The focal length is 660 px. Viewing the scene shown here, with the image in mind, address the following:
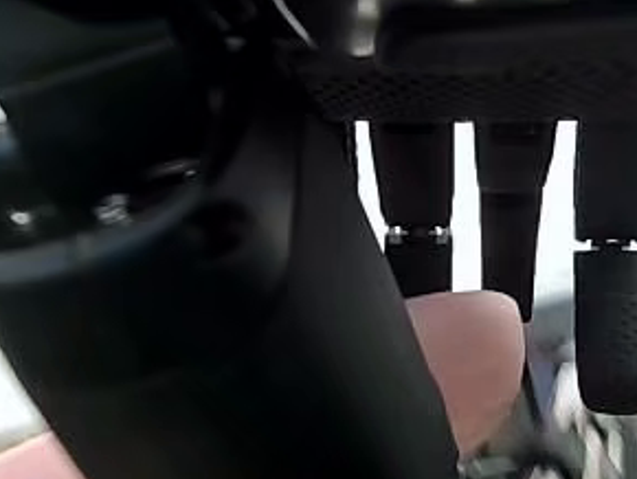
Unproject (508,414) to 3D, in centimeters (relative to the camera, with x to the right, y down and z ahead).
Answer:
(3.9, 3.7, 13.1)

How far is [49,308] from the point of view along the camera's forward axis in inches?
2.07

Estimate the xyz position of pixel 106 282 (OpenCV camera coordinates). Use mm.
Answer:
(-15, 3, 52)

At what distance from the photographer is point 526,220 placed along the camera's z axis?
13.3 cm

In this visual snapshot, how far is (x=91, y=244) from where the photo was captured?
0.052 m

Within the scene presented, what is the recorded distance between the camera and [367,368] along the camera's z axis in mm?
61

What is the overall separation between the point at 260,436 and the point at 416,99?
41mm

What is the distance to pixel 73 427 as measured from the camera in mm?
57

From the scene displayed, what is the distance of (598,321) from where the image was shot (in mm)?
124

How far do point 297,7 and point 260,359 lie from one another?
0.028 metres

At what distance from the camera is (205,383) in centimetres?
5.4

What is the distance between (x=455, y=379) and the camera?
122 millimetres

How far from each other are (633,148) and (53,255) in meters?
0.093

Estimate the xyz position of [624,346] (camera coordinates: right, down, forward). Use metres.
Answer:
(0.060, 0.021, 0.121)

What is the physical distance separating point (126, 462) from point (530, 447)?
3.96 inches

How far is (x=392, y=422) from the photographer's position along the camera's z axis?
6.3 centimetres

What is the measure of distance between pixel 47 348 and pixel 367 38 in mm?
34
